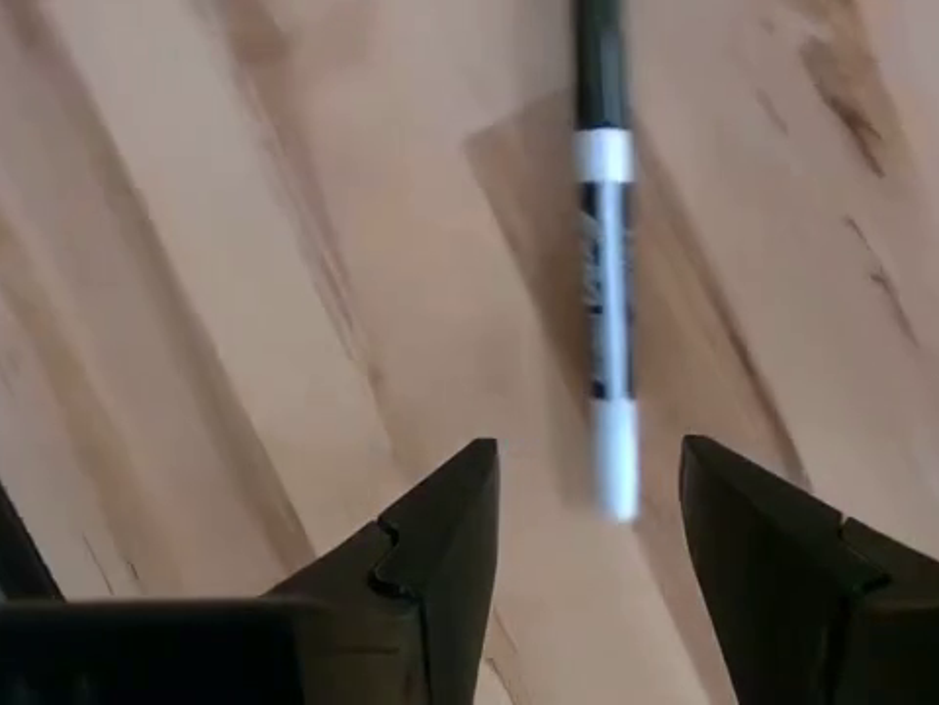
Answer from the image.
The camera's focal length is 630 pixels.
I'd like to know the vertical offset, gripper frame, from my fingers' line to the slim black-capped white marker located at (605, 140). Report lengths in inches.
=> 2.0 in up.
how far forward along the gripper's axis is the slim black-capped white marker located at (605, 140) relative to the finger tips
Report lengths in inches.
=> About 2.0 in.
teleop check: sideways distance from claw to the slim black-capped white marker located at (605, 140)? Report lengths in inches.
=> 0.2 in right.
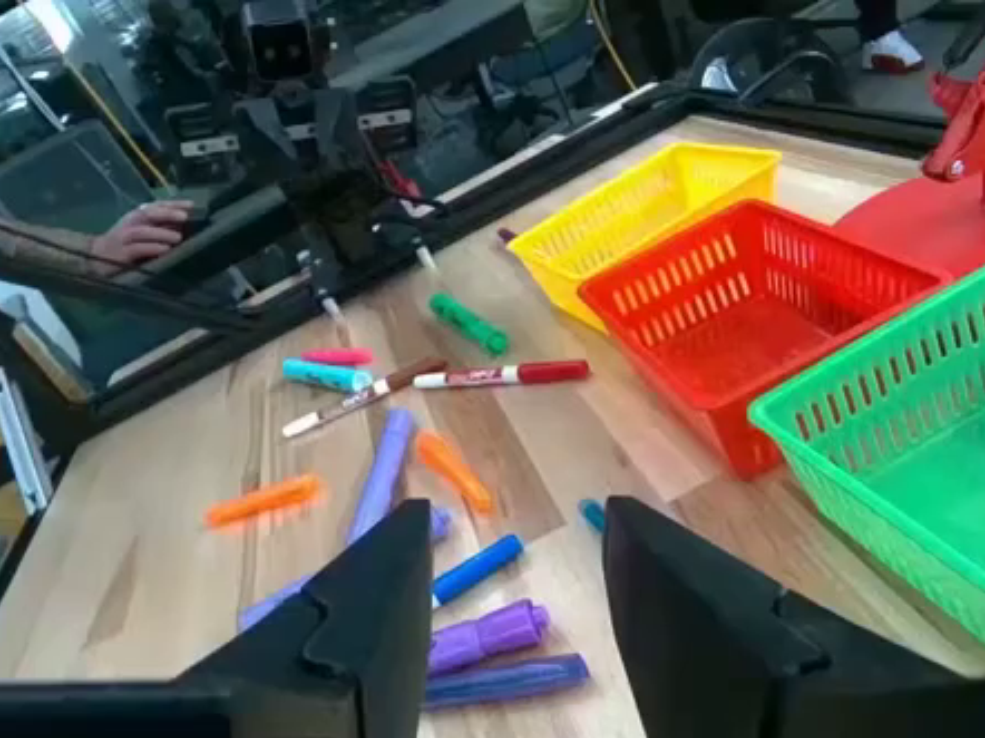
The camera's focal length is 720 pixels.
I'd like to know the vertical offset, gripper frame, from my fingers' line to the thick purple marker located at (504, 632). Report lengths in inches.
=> 5.4 in down.
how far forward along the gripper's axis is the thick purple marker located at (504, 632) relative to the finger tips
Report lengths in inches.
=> About 5.8 in.
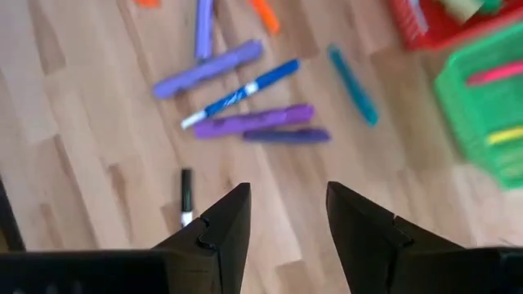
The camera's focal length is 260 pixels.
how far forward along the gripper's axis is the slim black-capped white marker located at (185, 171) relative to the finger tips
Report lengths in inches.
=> About 6.3 in.
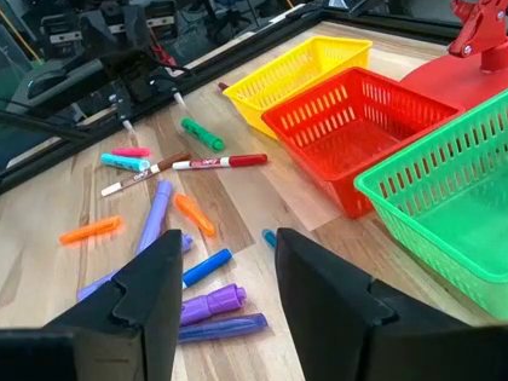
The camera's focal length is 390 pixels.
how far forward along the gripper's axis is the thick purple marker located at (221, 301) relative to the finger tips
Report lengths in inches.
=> About 5.8 in.
